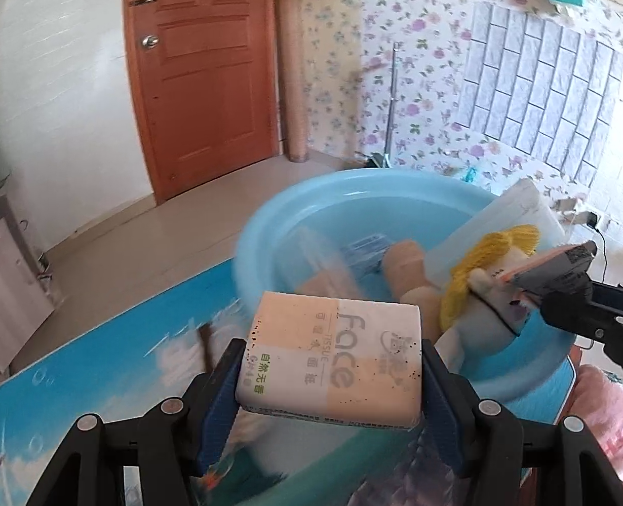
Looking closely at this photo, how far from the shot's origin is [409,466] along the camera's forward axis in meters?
0.161

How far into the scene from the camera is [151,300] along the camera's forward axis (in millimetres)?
295

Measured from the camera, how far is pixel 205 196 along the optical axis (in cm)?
157.1

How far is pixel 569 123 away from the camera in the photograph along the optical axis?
77.6cm

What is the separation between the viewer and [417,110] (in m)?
1.248

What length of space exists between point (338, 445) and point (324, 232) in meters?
0.171

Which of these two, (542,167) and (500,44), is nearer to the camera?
(500,44)

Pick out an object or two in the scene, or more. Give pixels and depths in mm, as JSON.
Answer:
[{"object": "light blue basin", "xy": [276, 229], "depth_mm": 234}, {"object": "doll", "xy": [489, 255], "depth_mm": 152}]

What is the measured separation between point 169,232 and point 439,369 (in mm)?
1425

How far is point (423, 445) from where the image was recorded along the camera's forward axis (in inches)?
6.77

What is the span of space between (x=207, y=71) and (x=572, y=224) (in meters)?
1.830

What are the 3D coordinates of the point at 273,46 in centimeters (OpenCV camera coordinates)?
(-23.3, -120.5, 151.8)

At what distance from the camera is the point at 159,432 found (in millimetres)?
62

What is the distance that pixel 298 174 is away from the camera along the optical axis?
1.728 metres

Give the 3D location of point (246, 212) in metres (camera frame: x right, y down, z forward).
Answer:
(-0.307, -0.191, 1.437)

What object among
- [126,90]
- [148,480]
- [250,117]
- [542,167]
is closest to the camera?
[148,480]

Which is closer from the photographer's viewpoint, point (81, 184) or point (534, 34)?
point (534, 34)

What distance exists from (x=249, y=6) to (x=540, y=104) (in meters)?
1.488
